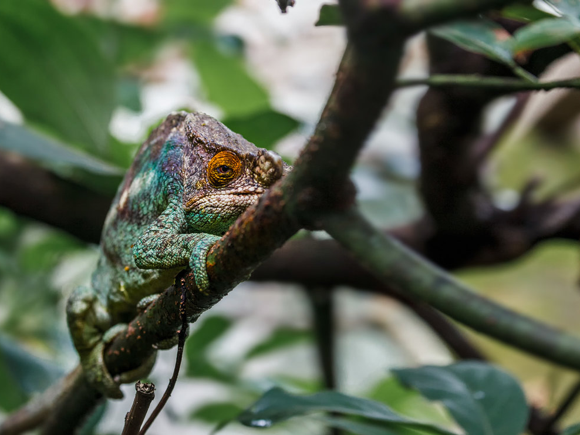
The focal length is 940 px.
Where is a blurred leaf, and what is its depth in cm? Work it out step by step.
Pixel: (321, 403)
Edge pixels: (249, 407), (452, 432)
Size in pixels = √((452 − 249)² + (432 − 407)²) = 205 px
Real size ≈ 14.0 cm
Depth = focal length × real size / size in pixels = 940 × 14.0 / 205 = 64.2 cm
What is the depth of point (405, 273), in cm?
52.6
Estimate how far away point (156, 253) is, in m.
0.538
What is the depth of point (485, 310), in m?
0.540
